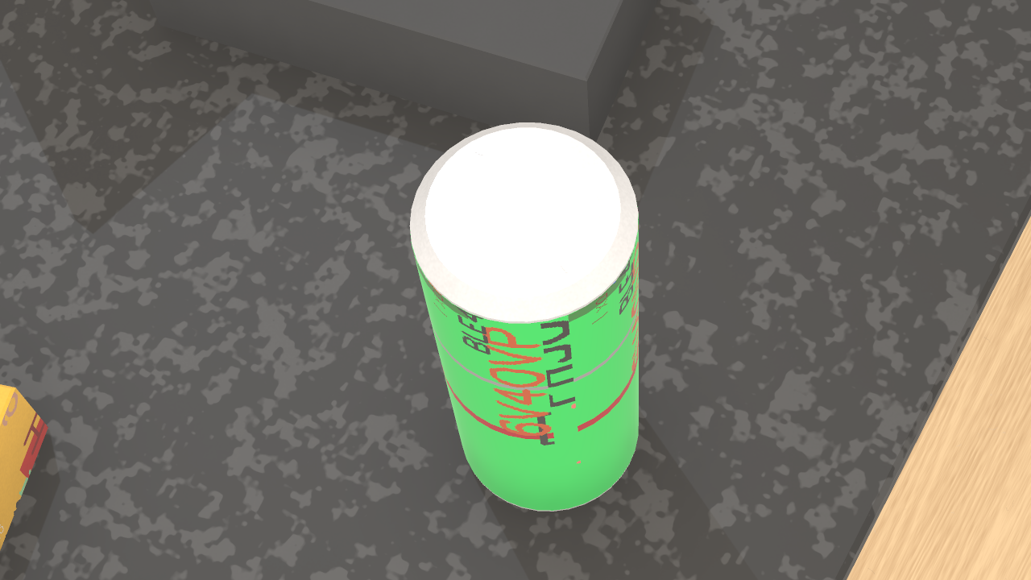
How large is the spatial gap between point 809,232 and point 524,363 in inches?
6.48

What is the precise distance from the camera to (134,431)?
50.9 cm

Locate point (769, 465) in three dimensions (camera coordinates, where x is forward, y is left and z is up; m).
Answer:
(0.491, -0.075, -0.052)

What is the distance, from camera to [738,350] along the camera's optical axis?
0.508 metres

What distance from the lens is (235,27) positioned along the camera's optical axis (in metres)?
0.560

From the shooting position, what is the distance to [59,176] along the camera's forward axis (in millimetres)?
554

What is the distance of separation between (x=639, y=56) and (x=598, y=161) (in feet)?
0.599

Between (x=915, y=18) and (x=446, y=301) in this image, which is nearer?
(x=446, y=301)

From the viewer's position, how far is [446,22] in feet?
1.698

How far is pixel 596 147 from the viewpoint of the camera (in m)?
0.390

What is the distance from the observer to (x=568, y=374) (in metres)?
0.402

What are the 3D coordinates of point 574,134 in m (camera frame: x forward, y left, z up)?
(0.393, -0.014, 0.037)

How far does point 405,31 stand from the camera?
1.705 feet

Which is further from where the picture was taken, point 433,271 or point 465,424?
point 465,424

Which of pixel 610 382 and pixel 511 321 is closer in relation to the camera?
pixel 511 321

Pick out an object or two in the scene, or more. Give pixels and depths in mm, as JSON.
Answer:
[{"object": "can", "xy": [535, 308], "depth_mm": 372}]

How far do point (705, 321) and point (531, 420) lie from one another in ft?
0.353

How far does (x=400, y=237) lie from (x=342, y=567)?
0.110 meters
